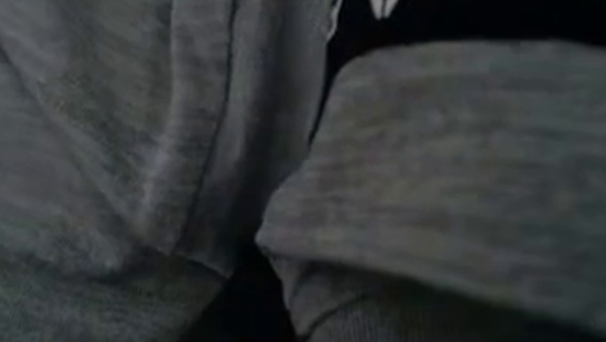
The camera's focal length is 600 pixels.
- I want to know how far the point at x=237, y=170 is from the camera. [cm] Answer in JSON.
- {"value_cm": 11.9}
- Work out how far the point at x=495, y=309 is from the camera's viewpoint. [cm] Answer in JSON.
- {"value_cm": 7.4}
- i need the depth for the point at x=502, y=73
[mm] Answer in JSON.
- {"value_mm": 82}
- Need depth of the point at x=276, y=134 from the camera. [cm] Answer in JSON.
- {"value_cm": 12.2}
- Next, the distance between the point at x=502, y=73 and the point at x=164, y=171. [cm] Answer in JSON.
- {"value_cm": 6.7}
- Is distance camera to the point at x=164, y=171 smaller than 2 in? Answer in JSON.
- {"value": false}
